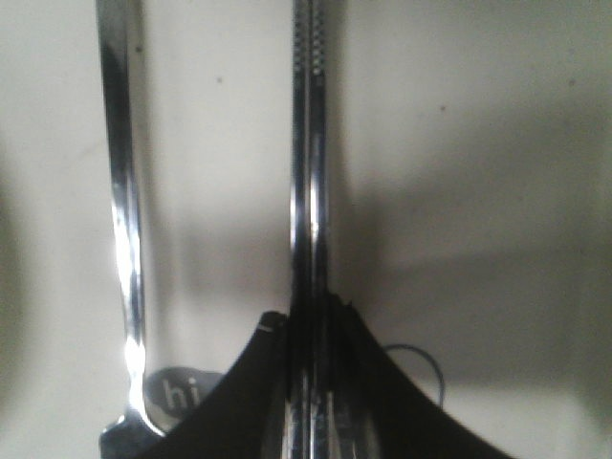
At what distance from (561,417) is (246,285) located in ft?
0.302

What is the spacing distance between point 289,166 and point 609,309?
8.7cm

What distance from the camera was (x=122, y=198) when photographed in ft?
0.433

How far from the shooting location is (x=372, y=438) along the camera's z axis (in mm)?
65

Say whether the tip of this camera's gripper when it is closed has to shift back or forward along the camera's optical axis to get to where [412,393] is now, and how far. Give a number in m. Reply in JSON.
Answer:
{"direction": "back", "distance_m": 0.040}

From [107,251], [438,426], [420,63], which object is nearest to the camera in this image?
[438,426]

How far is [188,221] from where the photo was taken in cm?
13.1

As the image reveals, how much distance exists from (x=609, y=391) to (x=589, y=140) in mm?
66

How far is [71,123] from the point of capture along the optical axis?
0.129 m

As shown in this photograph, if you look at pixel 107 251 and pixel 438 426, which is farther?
pixel 107 251

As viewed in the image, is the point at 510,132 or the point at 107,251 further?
the point at 107,251

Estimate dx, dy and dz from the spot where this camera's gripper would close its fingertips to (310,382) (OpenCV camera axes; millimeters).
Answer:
(-1, 11, 7)

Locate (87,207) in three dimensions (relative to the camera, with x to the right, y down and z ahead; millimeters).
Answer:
(-61, -3, 135)

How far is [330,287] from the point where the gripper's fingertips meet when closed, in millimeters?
17

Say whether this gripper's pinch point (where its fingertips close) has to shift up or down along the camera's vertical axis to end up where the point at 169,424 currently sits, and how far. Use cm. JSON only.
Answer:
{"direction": "down", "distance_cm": 3.2}

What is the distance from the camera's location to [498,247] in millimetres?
119

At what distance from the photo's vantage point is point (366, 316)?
12.9cm

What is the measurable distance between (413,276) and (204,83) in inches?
2.92

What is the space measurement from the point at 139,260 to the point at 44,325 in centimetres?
4.0

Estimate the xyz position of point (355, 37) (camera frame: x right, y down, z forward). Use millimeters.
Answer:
(12, -43, 113)

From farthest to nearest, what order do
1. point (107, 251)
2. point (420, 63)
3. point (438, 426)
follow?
point (107, 251) → point (420, 63) → point (438, 426)

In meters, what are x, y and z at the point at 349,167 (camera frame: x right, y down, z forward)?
(0.012, -0.013, 0.121)

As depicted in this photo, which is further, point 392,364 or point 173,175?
point 173,175

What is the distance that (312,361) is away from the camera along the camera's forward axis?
123 millimetres

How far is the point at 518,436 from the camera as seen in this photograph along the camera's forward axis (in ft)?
0.428

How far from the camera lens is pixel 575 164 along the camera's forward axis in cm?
11.2

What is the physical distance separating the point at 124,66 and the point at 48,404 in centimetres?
11.0
